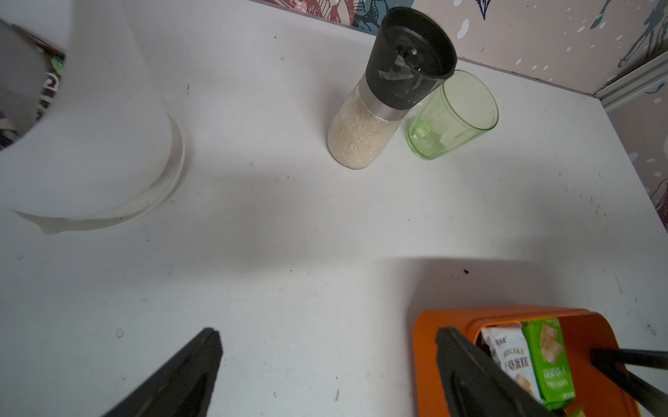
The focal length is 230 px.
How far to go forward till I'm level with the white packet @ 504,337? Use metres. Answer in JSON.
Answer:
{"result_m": 0.061}
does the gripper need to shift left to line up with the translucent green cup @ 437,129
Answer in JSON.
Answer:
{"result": false}
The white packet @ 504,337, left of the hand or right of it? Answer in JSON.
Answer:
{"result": "right"}
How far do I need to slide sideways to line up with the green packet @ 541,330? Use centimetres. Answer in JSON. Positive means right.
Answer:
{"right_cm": 18.5}
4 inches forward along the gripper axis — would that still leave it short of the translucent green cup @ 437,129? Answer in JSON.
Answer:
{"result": true}
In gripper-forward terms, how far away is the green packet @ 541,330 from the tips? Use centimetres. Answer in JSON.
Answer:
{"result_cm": 7.3}
